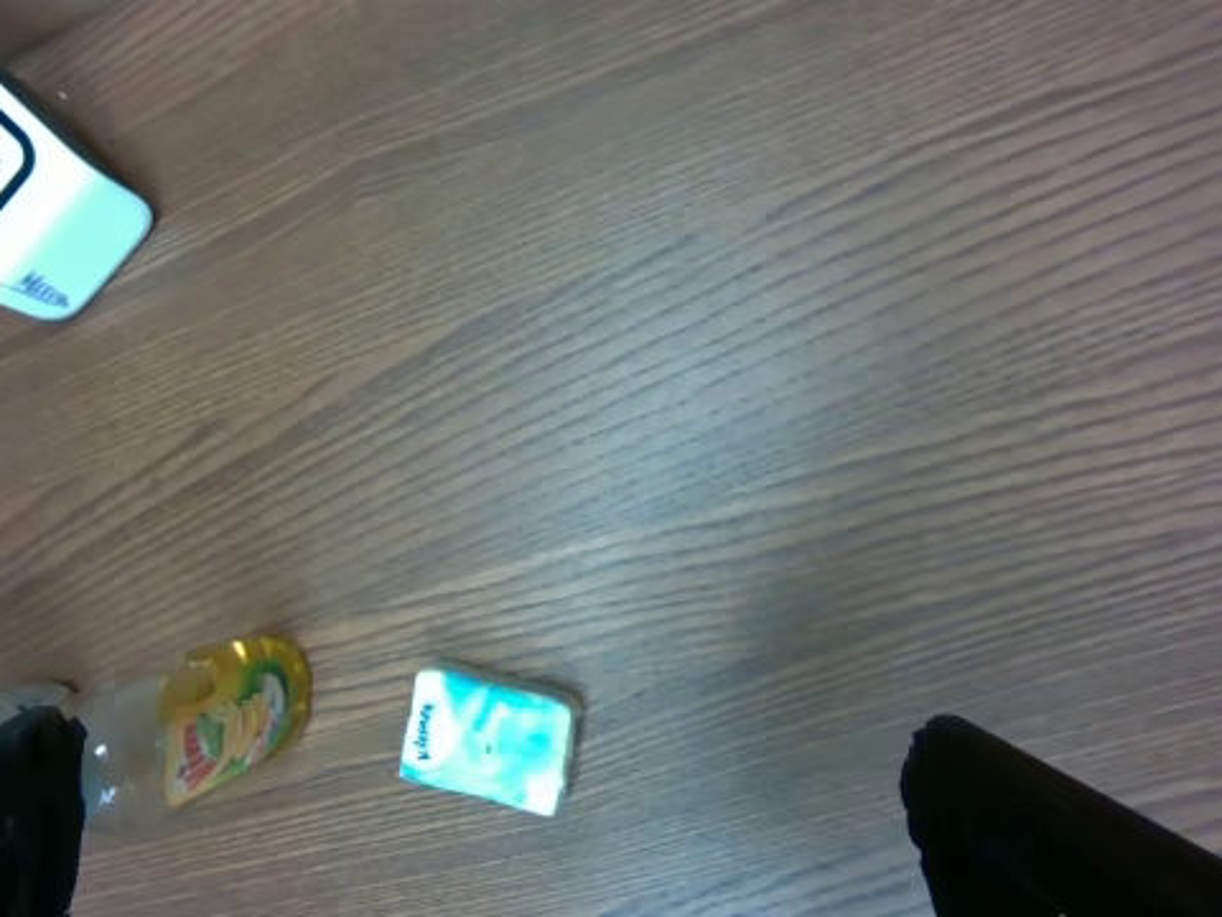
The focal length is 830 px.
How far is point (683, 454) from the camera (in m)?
0.38
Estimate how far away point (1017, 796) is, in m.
0.08
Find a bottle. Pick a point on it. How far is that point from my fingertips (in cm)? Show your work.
Where the fingertips would meet: pixel (512, 758), depth ≈ 9.5 cm
Bottle: pixel (184, 727), depth ≈ 32.4 cm
Ahead = object depth - fingertip depth = 32.4 - 9.5 = 22.9 cm
Right of the fingertips ≈ -13.0 cm
Down from the fingertips ≈ 7.3 cm
Total distance = √(ahead² + right² + down²) = √(22.9² + (-13.0)² + 7.3²) = 27.3 cm
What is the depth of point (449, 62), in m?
0.42
